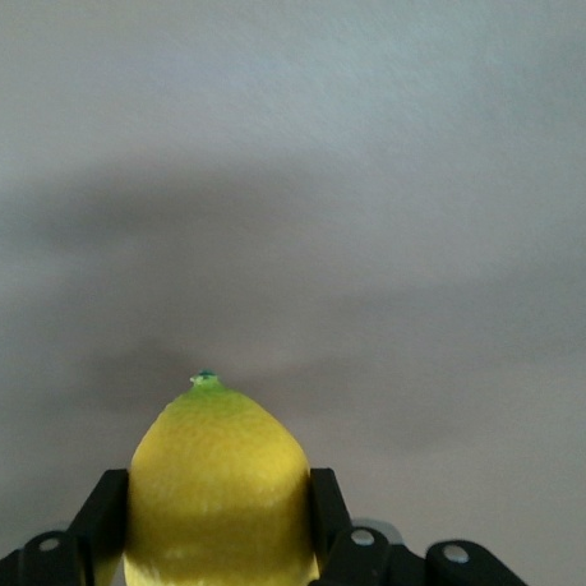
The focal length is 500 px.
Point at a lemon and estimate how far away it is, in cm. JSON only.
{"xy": [218, 541], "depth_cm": 12.4}
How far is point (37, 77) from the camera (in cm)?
18.8
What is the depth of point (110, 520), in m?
0.133
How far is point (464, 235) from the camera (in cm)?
20.5
